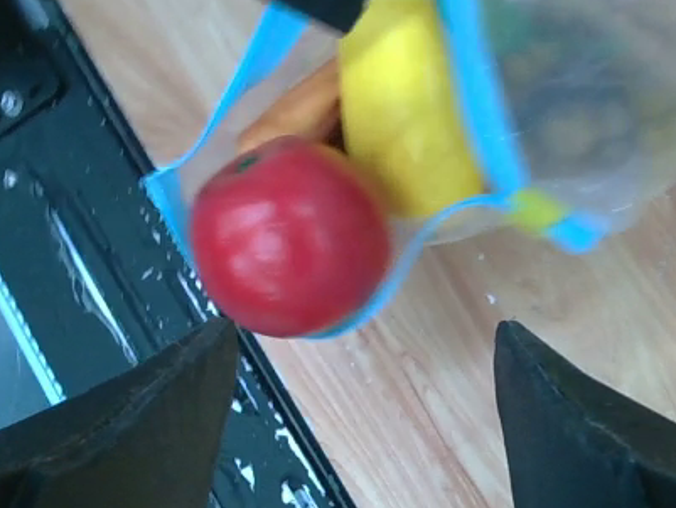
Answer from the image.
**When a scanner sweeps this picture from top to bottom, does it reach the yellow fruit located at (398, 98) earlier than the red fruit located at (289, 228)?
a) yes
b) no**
a) yes

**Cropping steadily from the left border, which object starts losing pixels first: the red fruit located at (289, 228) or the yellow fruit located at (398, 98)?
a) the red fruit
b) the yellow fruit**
a) the red fruit

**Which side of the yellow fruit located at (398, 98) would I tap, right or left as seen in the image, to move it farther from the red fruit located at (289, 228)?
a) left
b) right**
a) left

